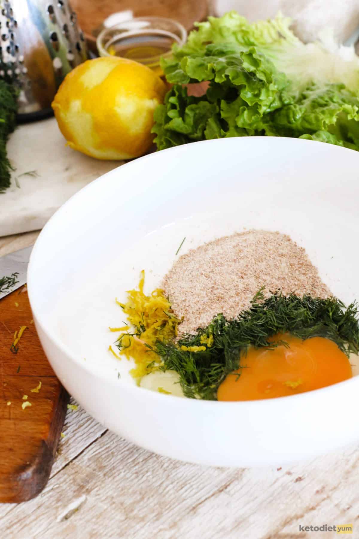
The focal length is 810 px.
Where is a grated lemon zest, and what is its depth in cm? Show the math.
Position in the image: (146, 328)
Endpoints: (138, 380), (144, 270)
Apparent size = sqrt((144 - 138)**2 + (380 - 270)**2) = 110 px
Physical size ~ 5.6 cm
Depth = focal length * physical size / apparent size = 810 * 5.6 / 110 = 41.2 cm
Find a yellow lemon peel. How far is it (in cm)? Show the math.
Position in the image: (109, 107)
Endpoints: (61, 130), (162, 82)
Apparent size = sqrt((162 - 61)**2 + (130 - 82)**2) = 112 px
Physical size ~ 7.3 cm
Depth = focal length * physical size / apparent size = 810 * 7.3 / 112 = 52.8 cm
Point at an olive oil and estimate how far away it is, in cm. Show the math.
Position in the image: (143, 49)
Endpoints: (107, 48), (170, 51)
Apparent size = sqrt((170 - 107)**2 + (51 - 48)**2) = 63 px
Physical size ~ 4.9 cm
Depth = focal length * physical size / apparent size = 810 * 4.9 / 63 = 63.0 cm
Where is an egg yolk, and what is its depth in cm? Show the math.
Position in the image: (286, 369)
Endpoints: (219, 386), (346, 356)
Apparent size = sqrt((346 - 219)**2 + (386 - 356)**2) = 130 px
Physical size ~ 6.1 cm
Depth = focal length * physical size / apparent size = 810 * 6.1 / 130 = 38.0 cm
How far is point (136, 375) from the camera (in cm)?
39.3
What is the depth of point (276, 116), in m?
0.493
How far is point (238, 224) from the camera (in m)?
0.470
